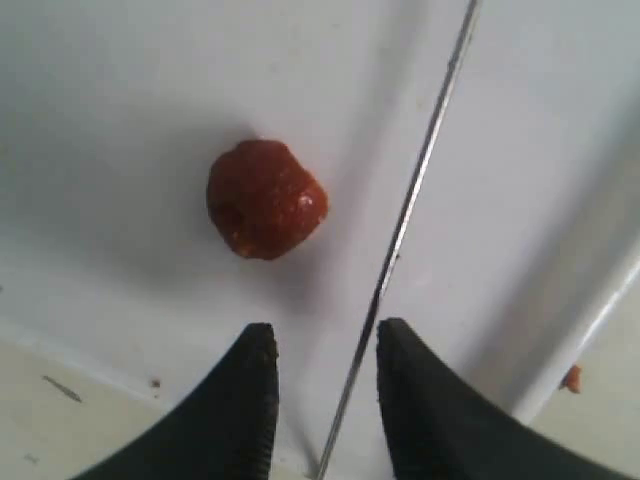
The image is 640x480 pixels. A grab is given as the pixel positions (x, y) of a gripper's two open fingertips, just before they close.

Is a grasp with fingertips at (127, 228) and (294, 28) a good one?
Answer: No

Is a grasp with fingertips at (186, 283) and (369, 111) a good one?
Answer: Yes

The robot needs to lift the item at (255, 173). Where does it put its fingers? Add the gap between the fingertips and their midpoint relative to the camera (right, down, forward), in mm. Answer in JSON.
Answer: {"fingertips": [[185, 133], [343, 257]], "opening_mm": 52, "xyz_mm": [-13, -6, 128]}

